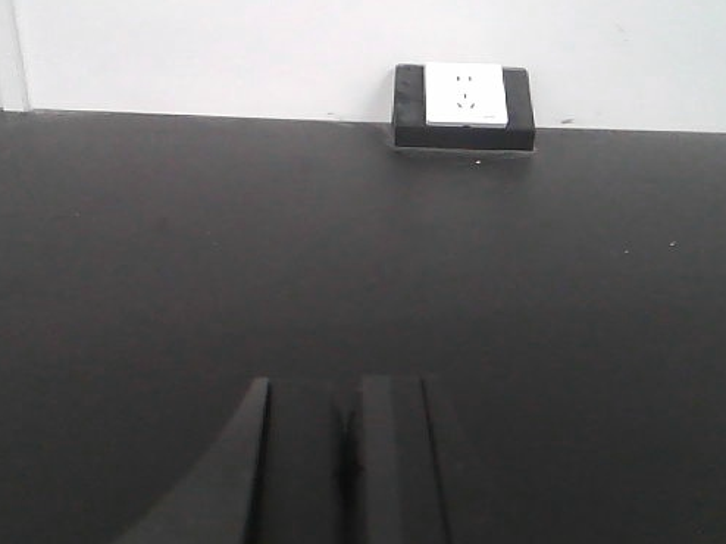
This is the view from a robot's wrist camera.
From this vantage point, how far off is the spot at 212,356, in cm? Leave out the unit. 42.6
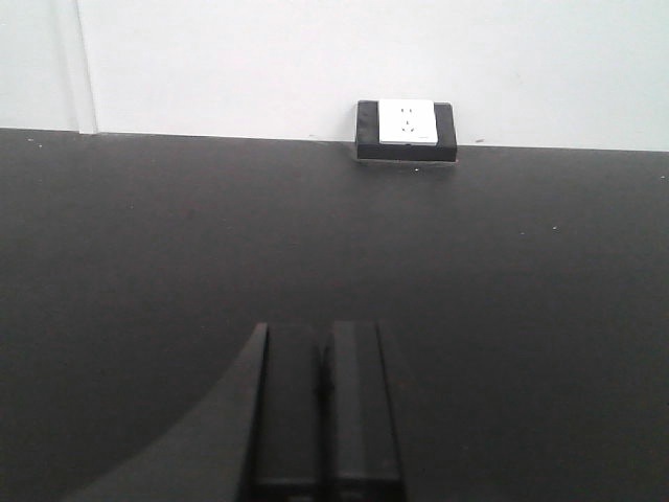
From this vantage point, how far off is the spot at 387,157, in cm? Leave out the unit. 76.4
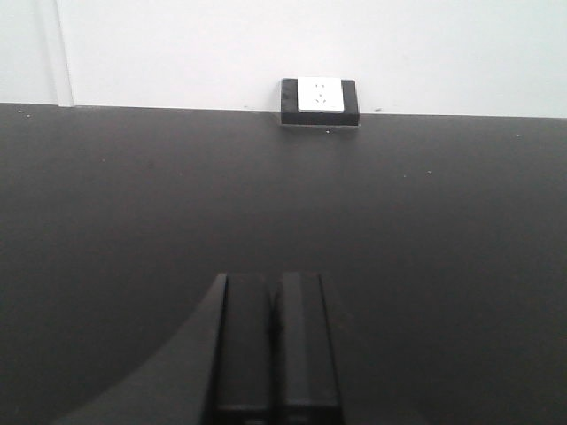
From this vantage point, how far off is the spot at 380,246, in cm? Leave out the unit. 45.9
